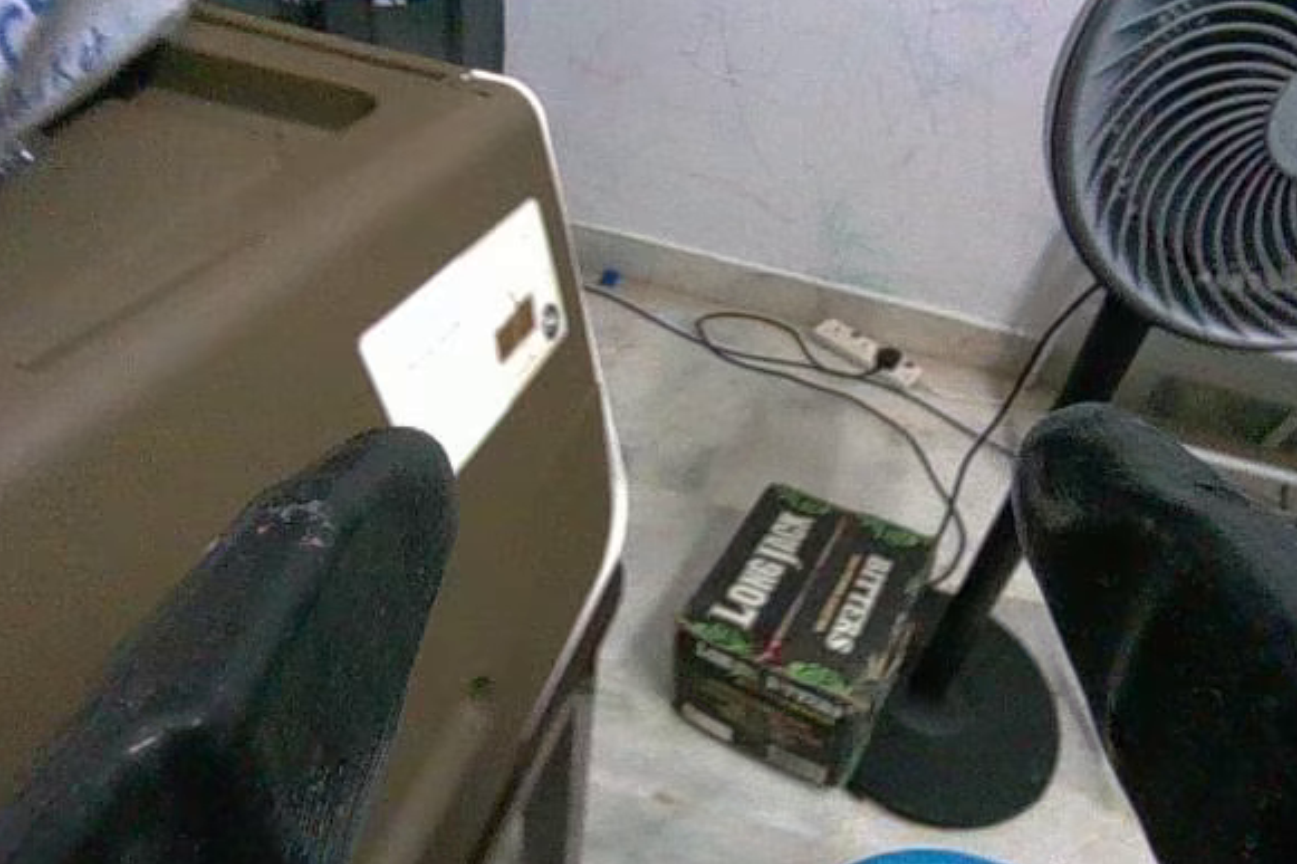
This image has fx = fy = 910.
[request] With the gripper opened to 11 centimetres, will the green-and-black box at (800, 626) fit between the fingers?
[reply] Nope.
